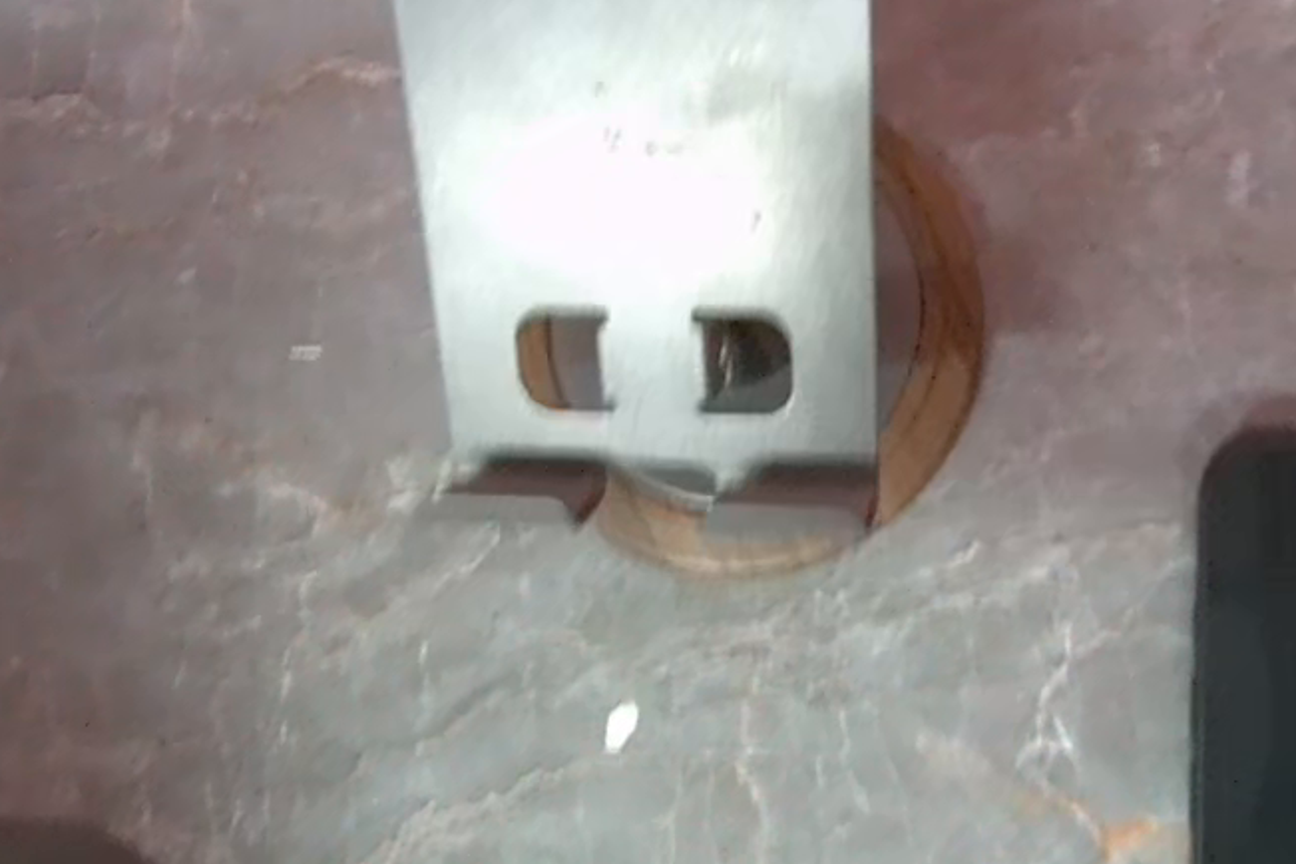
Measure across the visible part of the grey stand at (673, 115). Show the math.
Physical size ≈ 6.8 cm
Edge pixels: (409, 123), (873, 109)
Size in the image = √((873 - 409)² + (123 - 109)²) = 464 px
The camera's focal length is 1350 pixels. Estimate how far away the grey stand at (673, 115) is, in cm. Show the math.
Depth = focal length × physical size / size in the image = 1350 × 6.8 / 464 = 19.8 cm
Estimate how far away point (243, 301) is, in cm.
27.8
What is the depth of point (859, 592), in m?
0.252
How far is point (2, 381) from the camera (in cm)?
28.0
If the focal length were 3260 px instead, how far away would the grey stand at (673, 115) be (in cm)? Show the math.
Depth = focal length × physical size / size in the image = 3260 × 6.8 / 464 = 47.8 cm
